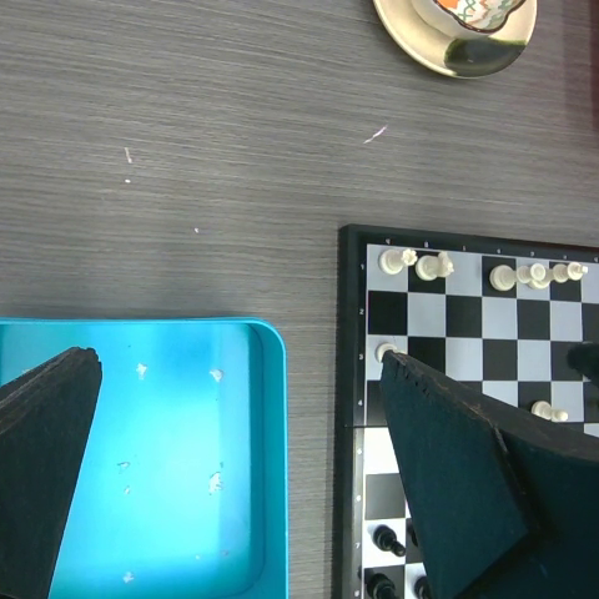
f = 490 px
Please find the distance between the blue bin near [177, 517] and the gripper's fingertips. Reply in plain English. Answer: I estimate 21.2 centimetres.
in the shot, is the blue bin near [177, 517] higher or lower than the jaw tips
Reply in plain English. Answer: The blue bin near [177, 517] is lower in the shot.
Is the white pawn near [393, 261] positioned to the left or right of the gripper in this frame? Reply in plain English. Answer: Right, I think.
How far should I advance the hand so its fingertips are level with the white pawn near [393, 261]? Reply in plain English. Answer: Roughly 16.2 centimetres.
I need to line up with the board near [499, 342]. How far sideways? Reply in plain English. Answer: That's 19.3 centimetres right.
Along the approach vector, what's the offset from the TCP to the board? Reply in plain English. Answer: 12.9 centimetres from the fingertips.
